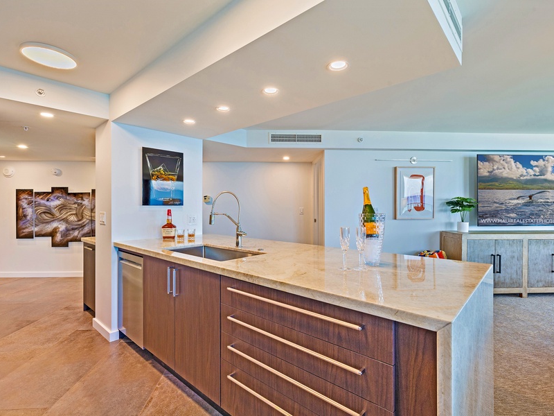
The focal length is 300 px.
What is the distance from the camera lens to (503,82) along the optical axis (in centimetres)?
259

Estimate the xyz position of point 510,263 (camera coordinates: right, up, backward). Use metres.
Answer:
(3.23, -0.77, -3.98)

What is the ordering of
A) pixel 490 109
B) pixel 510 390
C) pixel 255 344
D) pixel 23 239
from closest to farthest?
pixel 255 344 < pixel 510 390 < pixel 490 109 < pixel 23 239

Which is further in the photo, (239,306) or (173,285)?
(173,285)

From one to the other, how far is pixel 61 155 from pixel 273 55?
4.60 meters

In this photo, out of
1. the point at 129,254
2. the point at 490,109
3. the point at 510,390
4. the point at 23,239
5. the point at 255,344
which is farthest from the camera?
the point at 23,239

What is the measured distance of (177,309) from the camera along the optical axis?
1.94m

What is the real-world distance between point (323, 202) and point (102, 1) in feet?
11.6

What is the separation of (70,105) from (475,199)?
5.14m

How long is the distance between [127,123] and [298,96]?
169cm

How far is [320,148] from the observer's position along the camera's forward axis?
172 inches

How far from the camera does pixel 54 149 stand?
4158mm

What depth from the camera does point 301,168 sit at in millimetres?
5589

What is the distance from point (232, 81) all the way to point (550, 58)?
93.2 inches

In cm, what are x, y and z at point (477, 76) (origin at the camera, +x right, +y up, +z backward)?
(170, 111, -245)

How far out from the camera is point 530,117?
3582 mm

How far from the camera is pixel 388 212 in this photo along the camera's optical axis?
4.49m

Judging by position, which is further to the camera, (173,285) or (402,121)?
(402,121)

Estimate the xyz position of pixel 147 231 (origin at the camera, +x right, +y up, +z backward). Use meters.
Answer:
(-1.29, -0.23, -3.00)

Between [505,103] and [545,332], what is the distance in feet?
7.73

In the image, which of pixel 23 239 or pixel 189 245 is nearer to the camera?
pixel 189 245

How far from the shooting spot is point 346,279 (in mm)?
1261

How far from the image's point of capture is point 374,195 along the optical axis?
4493 millimetres
